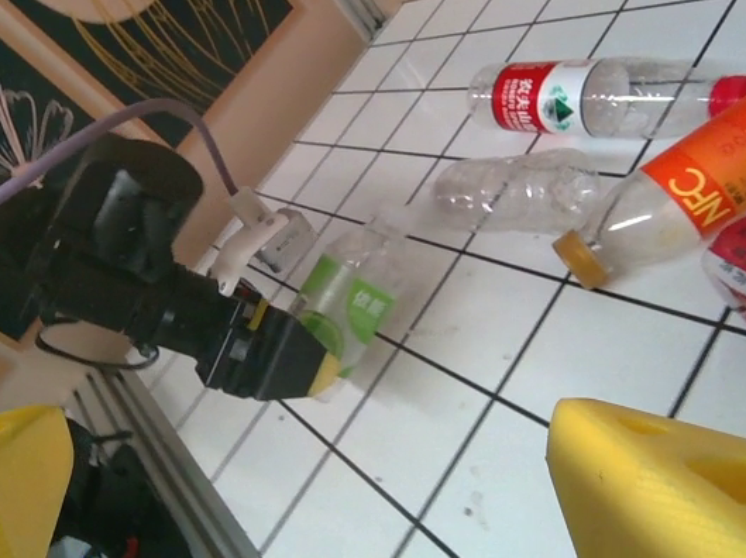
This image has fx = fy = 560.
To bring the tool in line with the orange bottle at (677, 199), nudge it right.
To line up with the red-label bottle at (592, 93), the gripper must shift right.
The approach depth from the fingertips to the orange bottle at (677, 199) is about 238 millimeters.
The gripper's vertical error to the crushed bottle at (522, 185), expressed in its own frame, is 113 millimeters down.
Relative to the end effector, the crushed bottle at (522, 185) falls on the right.
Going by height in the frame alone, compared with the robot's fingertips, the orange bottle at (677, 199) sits higher.
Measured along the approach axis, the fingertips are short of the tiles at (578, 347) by 227 millimeters.
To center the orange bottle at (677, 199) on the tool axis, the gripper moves 228 millimeters to the right and 62 millimeters down.
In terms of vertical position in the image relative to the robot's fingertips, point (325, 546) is further down.
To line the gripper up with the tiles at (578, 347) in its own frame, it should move 186 millimeters to the right and 165 millimeters down.
